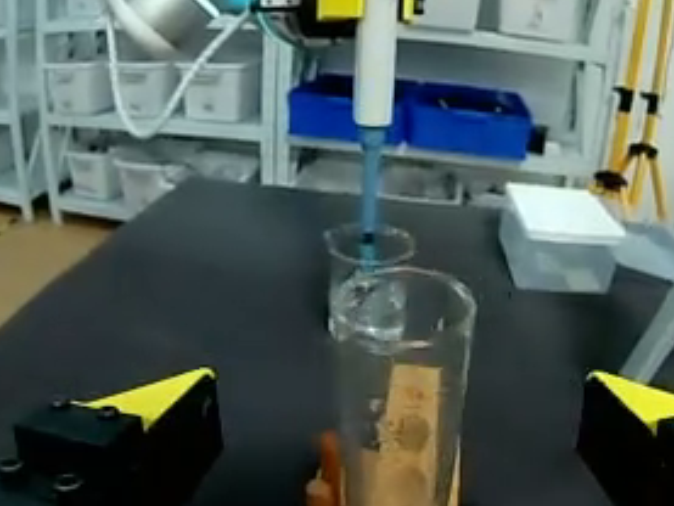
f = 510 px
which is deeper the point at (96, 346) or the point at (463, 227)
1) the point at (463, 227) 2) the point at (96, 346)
1) the point at (463, 227)
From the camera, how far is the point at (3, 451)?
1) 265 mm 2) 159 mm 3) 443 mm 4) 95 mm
1) 265 mm
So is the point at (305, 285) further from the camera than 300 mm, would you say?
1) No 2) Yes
2) Yes
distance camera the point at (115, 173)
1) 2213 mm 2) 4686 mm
1) 2213 mm
